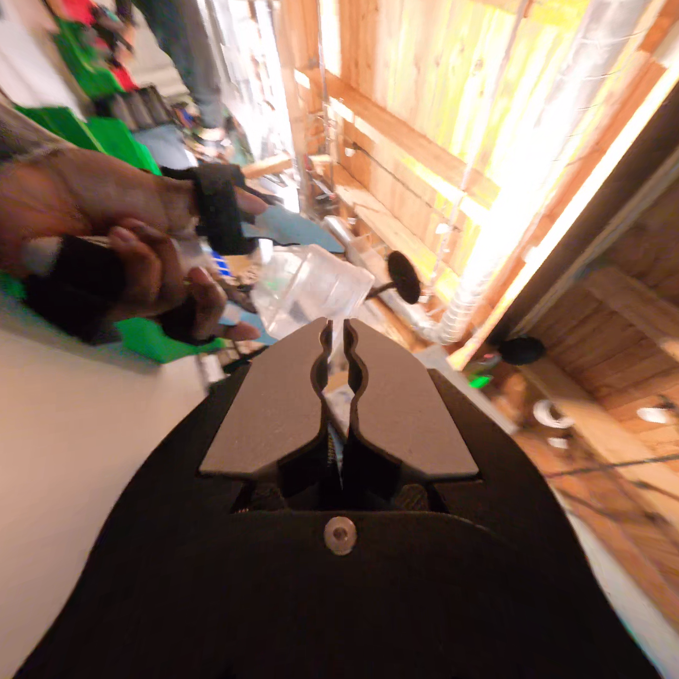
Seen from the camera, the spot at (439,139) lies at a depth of 10.1 feet.
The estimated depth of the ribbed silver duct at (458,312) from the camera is 9.4 feet.
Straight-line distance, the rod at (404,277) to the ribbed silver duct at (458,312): 3.9 feet.
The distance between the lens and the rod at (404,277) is 6.5 feet.
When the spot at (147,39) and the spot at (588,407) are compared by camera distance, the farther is the spot at (147,39).
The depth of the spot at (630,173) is 4.5 feet.
